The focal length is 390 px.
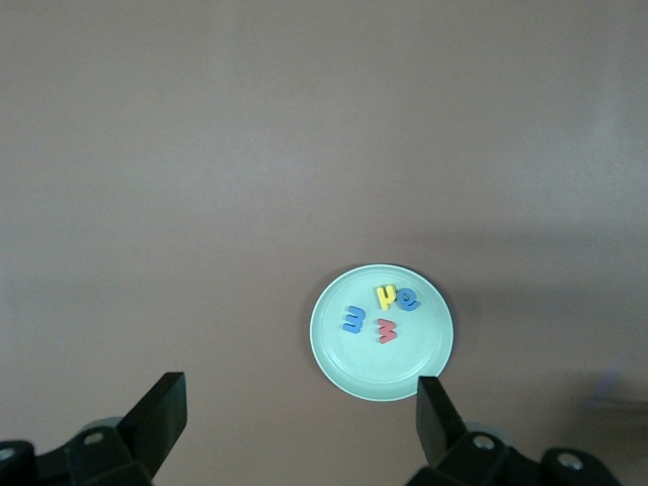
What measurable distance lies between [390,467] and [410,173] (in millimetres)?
440

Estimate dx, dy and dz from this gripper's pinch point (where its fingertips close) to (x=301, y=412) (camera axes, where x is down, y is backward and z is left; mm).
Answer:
(190, -433, 29)

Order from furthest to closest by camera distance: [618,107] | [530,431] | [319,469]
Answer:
[319,469] > [530,431] > [618,107]

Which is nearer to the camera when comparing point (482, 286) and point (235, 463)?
point (482, 286)

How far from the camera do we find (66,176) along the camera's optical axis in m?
0.590

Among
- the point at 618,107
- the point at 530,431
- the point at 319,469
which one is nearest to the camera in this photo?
the point at 618,107

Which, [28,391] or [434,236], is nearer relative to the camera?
[434,236]

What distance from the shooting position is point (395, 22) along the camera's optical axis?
0.522m

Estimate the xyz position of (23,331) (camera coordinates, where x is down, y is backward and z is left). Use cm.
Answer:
(13.6, -62.6, 48.9)

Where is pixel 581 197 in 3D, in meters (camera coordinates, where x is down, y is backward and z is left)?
(-0.067, -0.525, -0.343)

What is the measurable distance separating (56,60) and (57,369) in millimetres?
476

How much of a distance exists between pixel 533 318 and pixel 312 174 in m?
0.371

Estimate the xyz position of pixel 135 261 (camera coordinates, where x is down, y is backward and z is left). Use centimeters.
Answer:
(2.2, -59.5, 29.2)

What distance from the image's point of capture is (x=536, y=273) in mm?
542

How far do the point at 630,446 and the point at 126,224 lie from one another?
2.629 feet

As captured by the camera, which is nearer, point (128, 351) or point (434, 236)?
point (434, 236)

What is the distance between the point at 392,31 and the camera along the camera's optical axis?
0.523 meters

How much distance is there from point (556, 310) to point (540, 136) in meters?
0.241

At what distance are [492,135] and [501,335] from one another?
0.280m

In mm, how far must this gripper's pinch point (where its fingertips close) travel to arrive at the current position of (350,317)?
406

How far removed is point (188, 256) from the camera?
586 mm

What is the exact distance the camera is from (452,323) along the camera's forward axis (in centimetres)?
56.0

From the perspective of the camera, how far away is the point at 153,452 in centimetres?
12.3

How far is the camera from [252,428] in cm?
60.8

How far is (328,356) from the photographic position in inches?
22.48

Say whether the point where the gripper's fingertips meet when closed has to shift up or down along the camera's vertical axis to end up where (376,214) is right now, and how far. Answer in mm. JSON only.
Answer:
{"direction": "up", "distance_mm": 109}

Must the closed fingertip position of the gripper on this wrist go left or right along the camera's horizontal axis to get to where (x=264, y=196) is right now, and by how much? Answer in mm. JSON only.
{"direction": "left", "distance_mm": 79}
